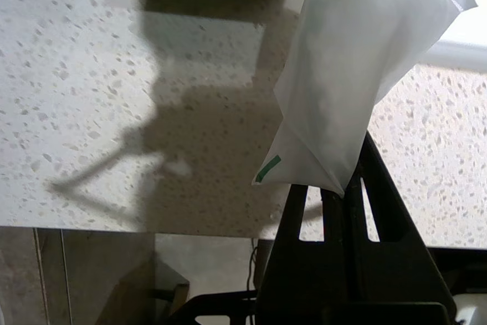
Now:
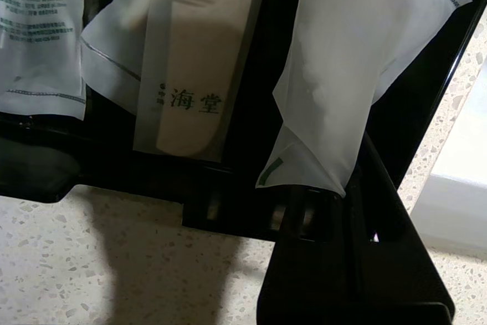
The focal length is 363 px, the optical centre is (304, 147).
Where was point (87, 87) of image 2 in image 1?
out of view
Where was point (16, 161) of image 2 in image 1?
out of view
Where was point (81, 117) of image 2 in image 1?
out of view
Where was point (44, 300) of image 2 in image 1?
[5, 154]
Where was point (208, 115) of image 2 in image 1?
out of view
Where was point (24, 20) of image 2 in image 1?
out of view
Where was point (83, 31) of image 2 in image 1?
out of view
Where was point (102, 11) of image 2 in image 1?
out of view
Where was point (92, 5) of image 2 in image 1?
out of view
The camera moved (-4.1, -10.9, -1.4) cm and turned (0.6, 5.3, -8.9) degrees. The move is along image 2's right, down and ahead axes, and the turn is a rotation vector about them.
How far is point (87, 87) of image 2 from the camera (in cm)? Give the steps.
Same point in image 1: out of view, so can't triangulate
Estimated depth ≈ 15.0 cm
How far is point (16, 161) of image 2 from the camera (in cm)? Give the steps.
Same point in image 1: out of view, so can't triangulate
Estimated depth ≈ 13.8 cm
